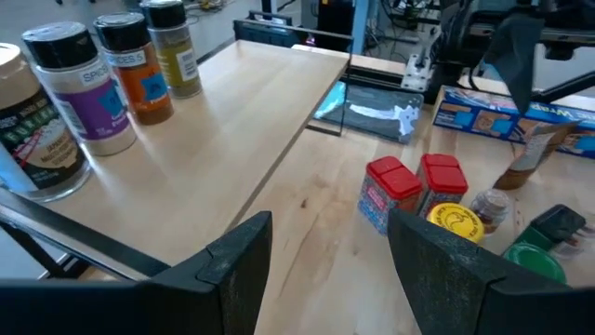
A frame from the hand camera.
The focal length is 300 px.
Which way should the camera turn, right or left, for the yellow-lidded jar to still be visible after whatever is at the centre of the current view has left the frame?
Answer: right
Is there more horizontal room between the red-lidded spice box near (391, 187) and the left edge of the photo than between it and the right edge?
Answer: yes
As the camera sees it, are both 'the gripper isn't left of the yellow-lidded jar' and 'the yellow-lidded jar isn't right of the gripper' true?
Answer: no
